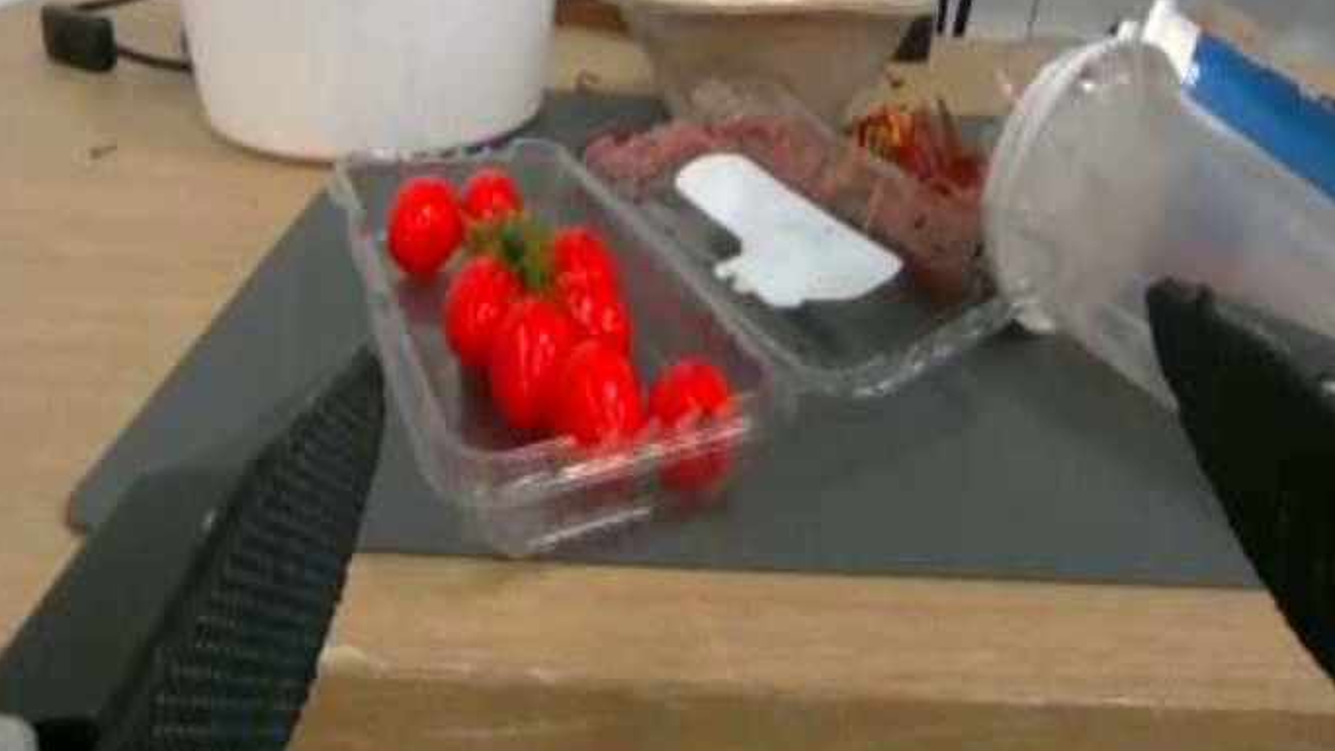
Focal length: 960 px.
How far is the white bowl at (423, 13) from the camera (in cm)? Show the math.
Actual span ~ 17.7 cm
Opposite edges: (184, 22), (554, 9)
Span in the image = sqrt((554 - 184)**2 + (22 - 9)**2) = 370 px
Depth = focal length * actual span / span in the image = 960 * 17.7 / 370 = 45.9 cm
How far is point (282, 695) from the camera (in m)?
0.10
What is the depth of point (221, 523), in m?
0.09
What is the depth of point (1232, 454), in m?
0.10
